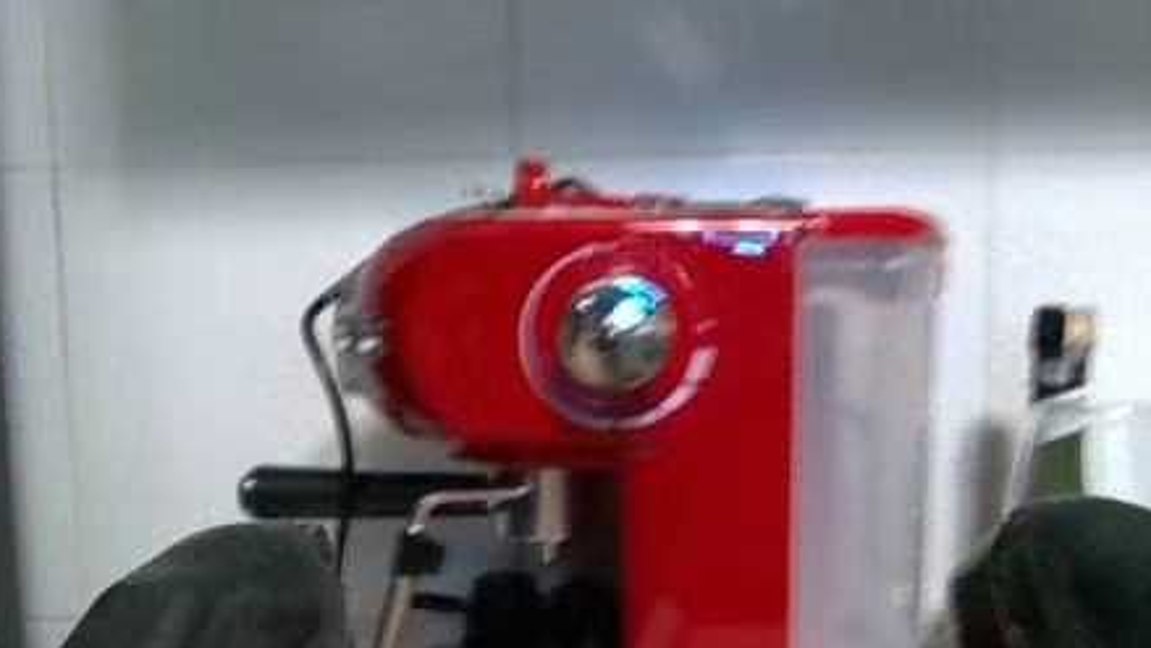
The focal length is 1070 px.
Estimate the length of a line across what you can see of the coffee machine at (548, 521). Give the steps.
Physical size ≈ 32.1 cm
Endpoints: (246, 504), (919, 544)
Size in the image = √((919 - 246)² + (544 - 504)²) = 674 px
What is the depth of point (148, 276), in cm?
65.1
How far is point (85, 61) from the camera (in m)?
0.639
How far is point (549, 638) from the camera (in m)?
0.602
